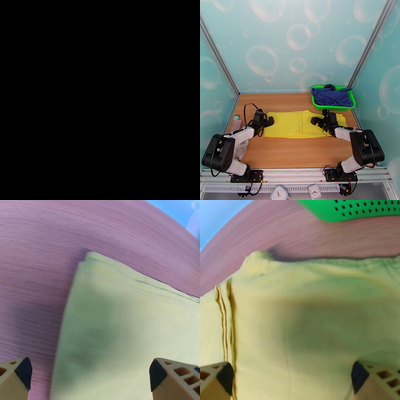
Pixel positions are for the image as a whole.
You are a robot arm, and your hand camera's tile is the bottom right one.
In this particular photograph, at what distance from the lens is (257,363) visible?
0.479ft

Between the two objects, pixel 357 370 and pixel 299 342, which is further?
pixel 299 342

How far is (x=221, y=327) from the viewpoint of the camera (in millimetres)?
192

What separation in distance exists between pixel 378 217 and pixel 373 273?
74 mm

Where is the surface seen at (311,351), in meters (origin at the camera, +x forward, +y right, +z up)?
(0.118, 0.011, -0.046)

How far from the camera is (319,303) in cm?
12.3

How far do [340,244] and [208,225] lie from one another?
0.516 m

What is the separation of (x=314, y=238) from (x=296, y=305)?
8.2 centimetres

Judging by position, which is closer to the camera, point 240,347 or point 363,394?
point 363,394

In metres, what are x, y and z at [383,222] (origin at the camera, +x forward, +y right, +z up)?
(0.108, 0.091, 0.084)

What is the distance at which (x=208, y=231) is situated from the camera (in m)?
0.408

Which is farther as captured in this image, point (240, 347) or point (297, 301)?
point (240, 347)

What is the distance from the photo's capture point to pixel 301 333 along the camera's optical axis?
0.129 m

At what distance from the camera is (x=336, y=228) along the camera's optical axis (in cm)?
13.7

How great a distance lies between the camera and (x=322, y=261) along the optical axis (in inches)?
5.31

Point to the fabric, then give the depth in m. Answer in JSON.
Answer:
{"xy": [306, 315], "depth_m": 0.129}

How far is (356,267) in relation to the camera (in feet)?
0.378
